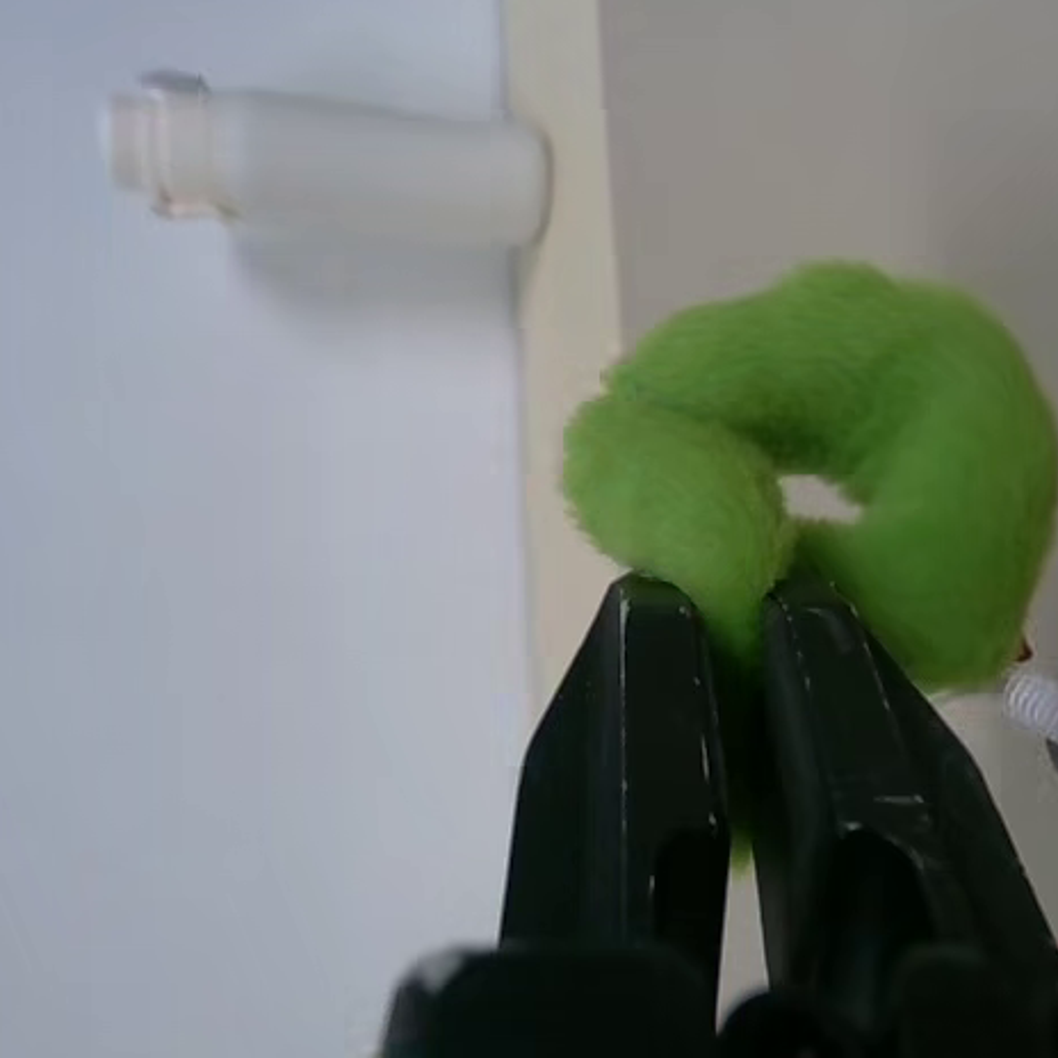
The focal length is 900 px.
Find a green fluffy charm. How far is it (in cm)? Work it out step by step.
Location: (851, 375)
Endpoints: (567, 443), (1057, 493)
Apparent span = √((1057 − 567)² + (493 − 443)²) = 493 px
Physical span ≈ 5.2 cm
Depth = focal length × physical span / apparent span = 900 × 5.2 / 493 = 9.5 cm
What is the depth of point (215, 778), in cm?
55.0
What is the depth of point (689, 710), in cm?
6.7
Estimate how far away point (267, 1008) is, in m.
0.54
